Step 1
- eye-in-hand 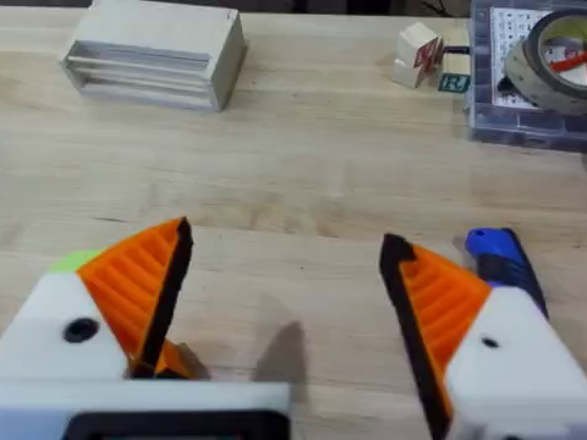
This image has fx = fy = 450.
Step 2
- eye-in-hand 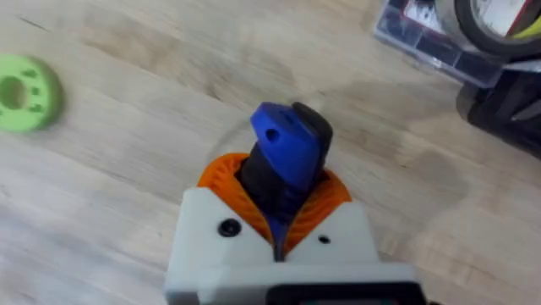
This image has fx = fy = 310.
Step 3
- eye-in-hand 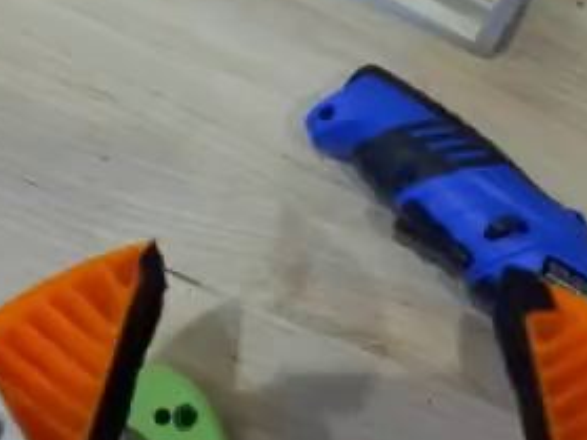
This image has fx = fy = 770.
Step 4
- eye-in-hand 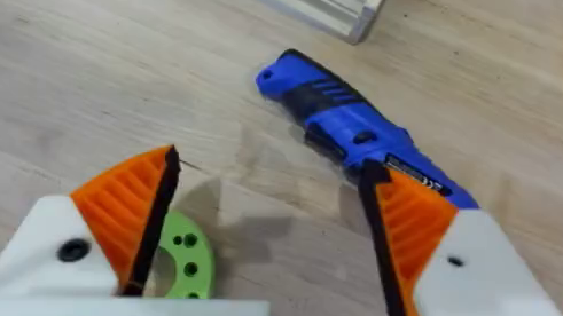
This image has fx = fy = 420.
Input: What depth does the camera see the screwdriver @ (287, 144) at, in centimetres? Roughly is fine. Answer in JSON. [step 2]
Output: {"answer_cm": 17}
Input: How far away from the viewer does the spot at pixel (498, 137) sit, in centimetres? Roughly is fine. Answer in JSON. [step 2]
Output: {"answer_cm": 33}
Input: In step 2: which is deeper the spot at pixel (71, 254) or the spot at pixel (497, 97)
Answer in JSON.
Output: {"answer": "spot at pixel (71, 254)"}
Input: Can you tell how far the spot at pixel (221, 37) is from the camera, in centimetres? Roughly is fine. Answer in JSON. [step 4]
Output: {"answer_cm": 34}
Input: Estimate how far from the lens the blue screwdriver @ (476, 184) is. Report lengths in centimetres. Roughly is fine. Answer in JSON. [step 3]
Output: {"answer_cm": 30}
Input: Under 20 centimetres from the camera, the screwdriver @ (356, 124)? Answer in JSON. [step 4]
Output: {"answer": false}
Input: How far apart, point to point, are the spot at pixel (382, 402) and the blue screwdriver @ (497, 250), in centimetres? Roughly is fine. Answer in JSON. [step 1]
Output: {"answer_cm": 16}
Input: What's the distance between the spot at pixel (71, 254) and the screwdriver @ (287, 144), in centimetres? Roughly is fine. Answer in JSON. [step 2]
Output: {"answer_cm": 38}
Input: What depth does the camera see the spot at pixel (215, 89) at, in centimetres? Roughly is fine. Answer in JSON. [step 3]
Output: {"answer_cm": 34}
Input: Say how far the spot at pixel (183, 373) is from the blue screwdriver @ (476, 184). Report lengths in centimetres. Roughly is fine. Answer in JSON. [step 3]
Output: {"answer_cm": 14}
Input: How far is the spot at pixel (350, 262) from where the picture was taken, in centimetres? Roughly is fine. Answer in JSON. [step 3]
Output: {"answer_cm": 32}
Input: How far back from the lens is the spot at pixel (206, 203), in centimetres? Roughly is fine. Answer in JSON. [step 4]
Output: {"answer_cm": 31}
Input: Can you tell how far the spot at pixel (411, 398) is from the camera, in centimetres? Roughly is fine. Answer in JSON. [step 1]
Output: {"answer_cm": 37}
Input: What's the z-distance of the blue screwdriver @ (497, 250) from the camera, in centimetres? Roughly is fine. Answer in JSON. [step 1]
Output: {"answer_cm": 39}
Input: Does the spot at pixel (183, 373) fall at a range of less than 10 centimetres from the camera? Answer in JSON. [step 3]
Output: {"answer": false}
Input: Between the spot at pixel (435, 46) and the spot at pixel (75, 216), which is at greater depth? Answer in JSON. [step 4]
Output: {"answer": "spot at pixel (435, 46)"}
